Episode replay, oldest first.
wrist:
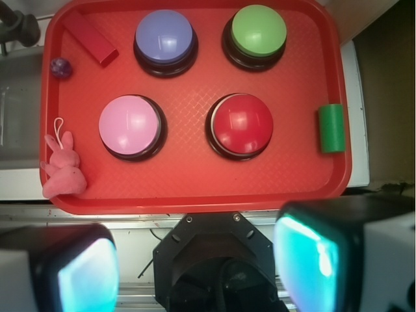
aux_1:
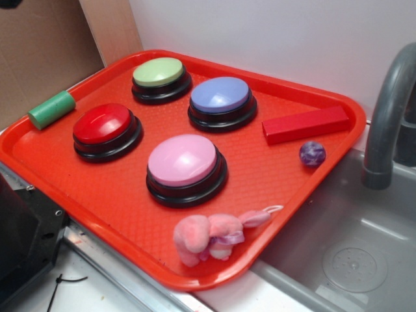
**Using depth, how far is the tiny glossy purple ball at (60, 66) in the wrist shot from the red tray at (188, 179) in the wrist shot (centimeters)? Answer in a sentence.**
The distance separating the tiny glossy purple ball at (60, 66) in the wrist shot and the red tray at (188, 179) in the wrist shot is roughly 21.9 cm.

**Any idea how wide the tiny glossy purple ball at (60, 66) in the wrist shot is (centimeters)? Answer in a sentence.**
The tiny glossy purple ball at (60, 66) in the wrist shot has a width of 2.5 cm.

